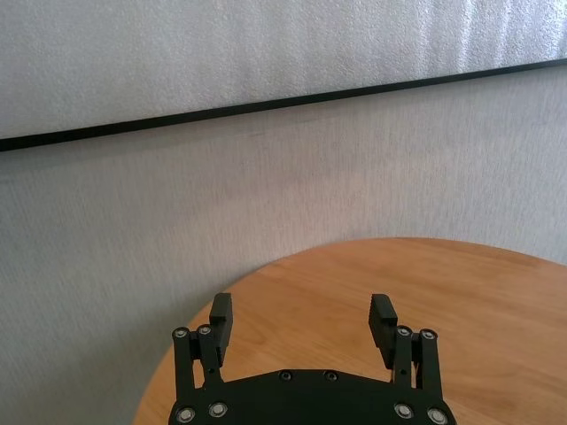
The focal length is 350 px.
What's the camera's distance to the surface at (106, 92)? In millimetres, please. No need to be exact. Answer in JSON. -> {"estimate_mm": 354}
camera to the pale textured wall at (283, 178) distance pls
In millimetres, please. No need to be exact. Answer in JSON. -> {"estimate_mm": 519}
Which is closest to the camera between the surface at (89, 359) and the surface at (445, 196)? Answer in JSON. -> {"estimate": "surface at (89, 359)"}
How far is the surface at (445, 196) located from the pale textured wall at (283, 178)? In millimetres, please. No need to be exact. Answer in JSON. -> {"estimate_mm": 367}
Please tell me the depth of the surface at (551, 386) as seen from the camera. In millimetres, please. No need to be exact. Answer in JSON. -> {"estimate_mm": 319}
